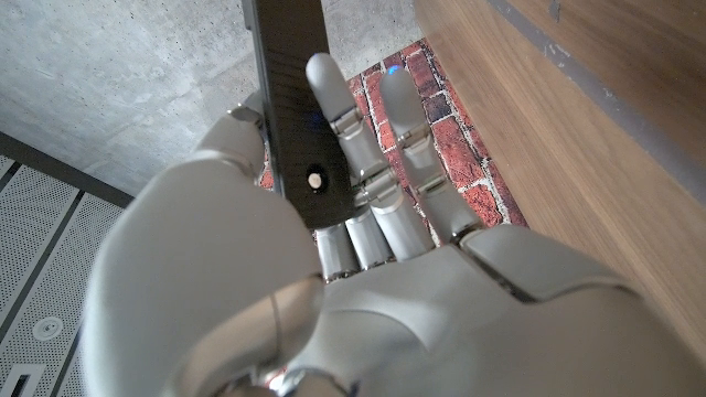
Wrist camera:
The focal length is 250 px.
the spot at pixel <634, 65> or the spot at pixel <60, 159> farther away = the spot at pixel <60, 159>
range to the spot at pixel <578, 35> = 206 mm
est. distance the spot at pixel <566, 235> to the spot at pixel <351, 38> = 786 mm
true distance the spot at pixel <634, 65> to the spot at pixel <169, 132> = 1261 mm
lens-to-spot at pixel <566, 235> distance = 312 mm
